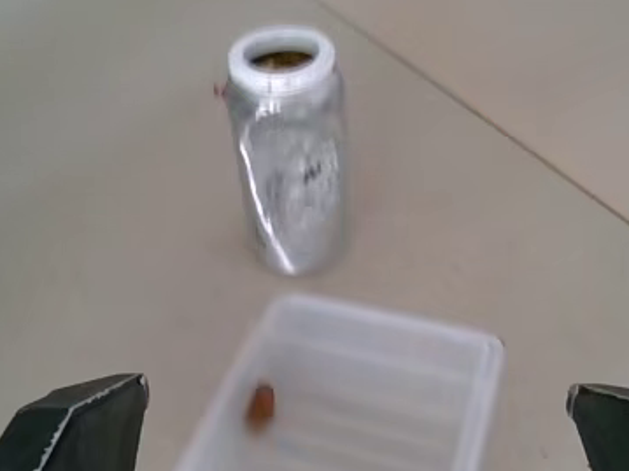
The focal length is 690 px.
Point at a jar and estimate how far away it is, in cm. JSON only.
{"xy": [282, 91], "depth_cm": 29.3}
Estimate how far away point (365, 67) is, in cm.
49.8
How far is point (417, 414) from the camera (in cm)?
29.5
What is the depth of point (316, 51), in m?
0.31
